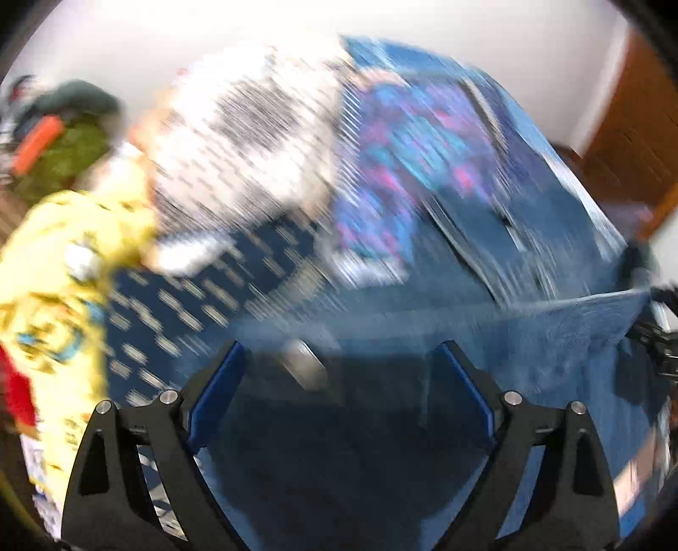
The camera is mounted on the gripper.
Do you think the navy dotted cloth at (182, 297) or the patchwork bedspread at (403, 140) is closer to the camera?
The navy dotted cloth is closer to the camera.
What depth does the camera see the point at (343, 208) at? Roughly is fine.
The camera is 10 inches from the point at (343, 208).
For this image, determine the depth of the point at (177, 249). Roughly is fine.
Around 9 inches.
Where along the depth axis is the point at (369, 199), counting from the camera? Roughly is fine.
10 inches.
Looking at this photo, would you say the point at (451, 106) is nearer to the camera than the point at (289, 429)? True or false?
false
depth of the point at (285, 65)
Roughly is fine.
Approximately 11 inches.
Can you measure the navy dotted cloth at (182, 297) to the point at (369, 199)? Roughly is fine.
Estimated: 8 inches.
